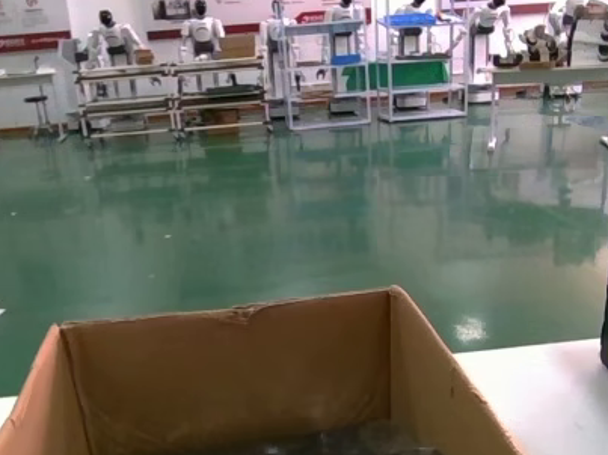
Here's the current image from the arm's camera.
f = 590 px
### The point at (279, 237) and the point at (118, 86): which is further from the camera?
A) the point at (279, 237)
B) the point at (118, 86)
B

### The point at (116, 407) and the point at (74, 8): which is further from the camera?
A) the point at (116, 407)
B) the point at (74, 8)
B

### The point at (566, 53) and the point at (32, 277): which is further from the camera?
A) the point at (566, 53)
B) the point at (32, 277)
A

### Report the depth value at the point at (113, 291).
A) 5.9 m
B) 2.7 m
B

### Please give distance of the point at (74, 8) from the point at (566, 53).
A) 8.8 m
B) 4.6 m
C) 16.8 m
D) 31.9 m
B

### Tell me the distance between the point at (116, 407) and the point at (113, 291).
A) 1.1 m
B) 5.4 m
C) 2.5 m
C

